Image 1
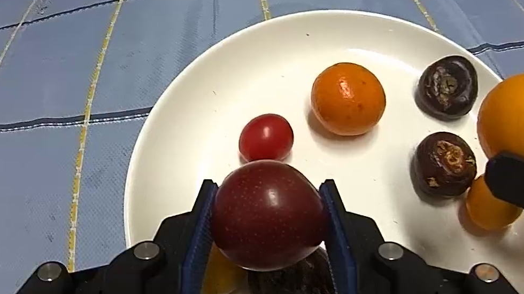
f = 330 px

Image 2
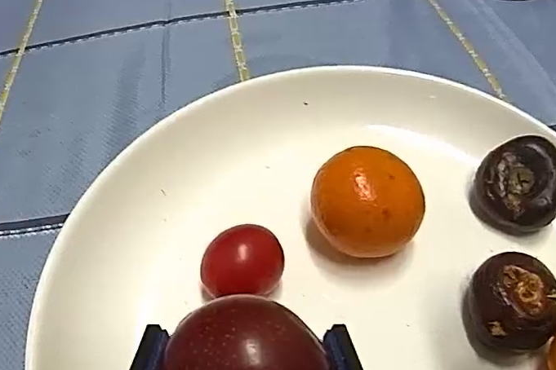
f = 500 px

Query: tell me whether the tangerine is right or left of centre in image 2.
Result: Right.
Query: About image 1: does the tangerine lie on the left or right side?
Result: Right.
